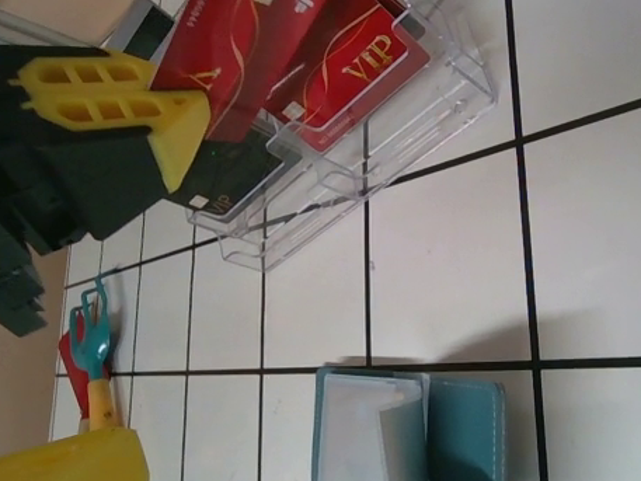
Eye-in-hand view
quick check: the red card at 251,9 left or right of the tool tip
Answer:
left
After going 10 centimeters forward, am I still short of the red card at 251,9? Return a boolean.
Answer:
true
